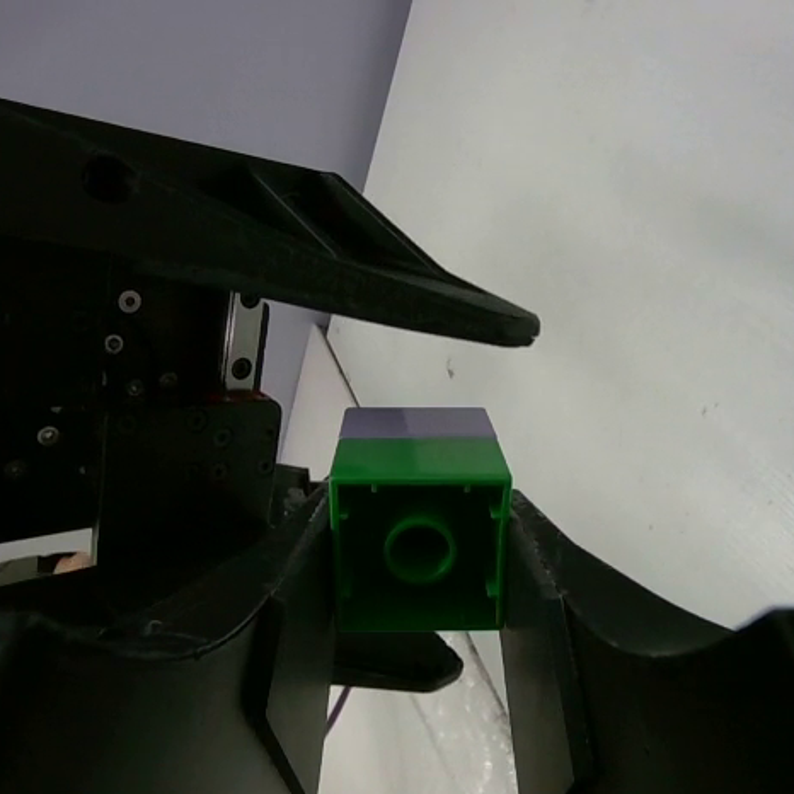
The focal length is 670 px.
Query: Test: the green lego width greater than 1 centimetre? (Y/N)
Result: Y
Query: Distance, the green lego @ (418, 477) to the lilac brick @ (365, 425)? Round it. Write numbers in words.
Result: Three centimetres
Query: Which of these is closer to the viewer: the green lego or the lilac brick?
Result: The green lego
